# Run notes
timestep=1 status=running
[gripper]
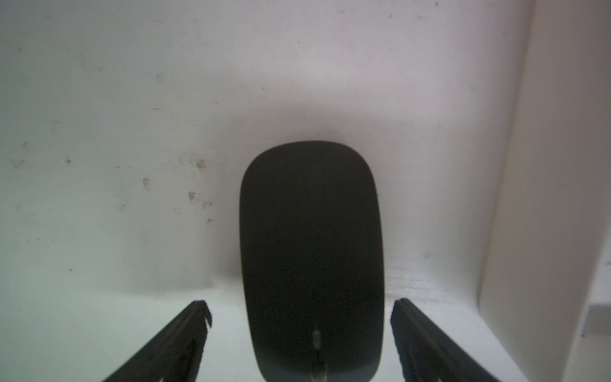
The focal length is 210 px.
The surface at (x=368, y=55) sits 88 mm from the camera.
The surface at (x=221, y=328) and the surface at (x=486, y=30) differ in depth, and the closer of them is the surface at (x=486, y=30).
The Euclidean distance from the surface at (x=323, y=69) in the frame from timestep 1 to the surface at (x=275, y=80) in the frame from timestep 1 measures 21 mm.
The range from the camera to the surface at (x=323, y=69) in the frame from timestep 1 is 90 mm.
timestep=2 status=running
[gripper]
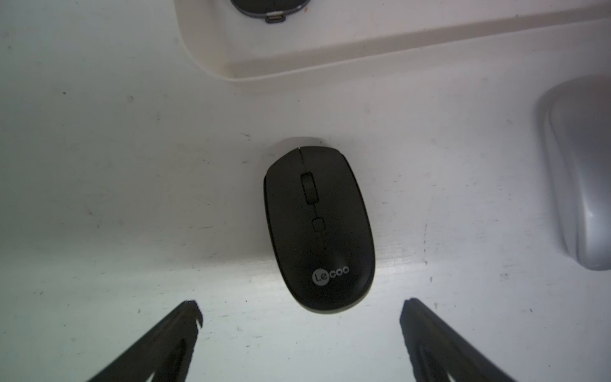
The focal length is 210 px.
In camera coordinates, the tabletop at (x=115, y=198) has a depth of 145 mm.
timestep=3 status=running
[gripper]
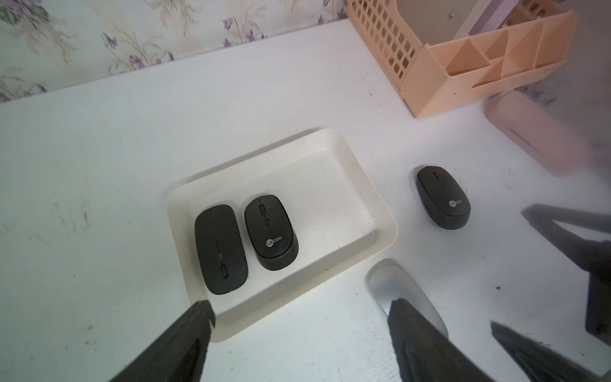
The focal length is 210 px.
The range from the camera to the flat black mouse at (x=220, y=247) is 281 mm.
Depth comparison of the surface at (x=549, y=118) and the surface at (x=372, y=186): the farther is the surface at (x=549, y=118).
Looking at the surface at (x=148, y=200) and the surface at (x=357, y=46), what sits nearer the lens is the surface at (x=148, y=200).
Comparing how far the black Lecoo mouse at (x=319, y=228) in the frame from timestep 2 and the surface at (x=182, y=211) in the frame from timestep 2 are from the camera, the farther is the surface at (x=182, y=211) in the frame from timestep 2.
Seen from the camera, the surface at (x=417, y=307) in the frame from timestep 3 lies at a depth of 285 mm.
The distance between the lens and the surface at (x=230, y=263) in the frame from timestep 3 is 275 mm.
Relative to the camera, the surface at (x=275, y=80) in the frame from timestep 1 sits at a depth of 91 mm.
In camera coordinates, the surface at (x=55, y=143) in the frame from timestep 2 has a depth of 141 mm.
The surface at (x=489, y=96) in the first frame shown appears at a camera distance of 88 mm.
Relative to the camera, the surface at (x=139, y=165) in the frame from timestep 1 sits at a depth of 99 mm.
